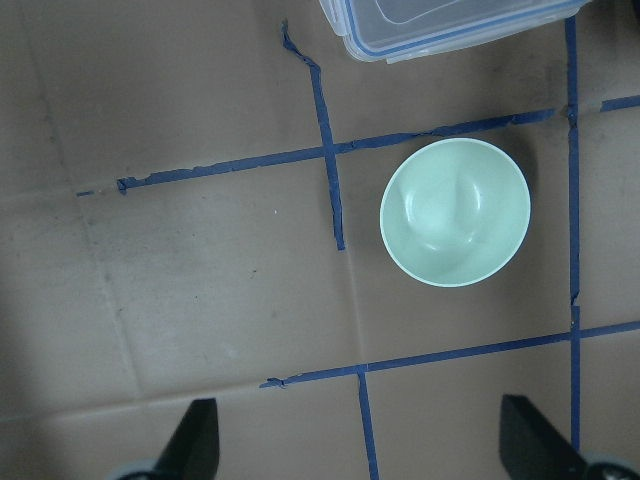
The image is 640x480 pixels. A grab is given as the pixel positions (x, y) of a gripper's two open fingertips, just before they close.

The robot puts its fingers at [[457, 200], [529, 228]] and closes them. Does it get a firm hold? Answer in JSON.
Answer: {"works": true}

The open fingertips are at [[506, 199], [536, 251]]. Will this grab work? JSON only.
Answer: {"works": false, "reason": "finger_hits_object"}

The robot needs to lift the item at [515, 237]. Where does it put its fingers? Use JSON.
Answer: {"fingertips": [[454, 198], [498, 140]]}

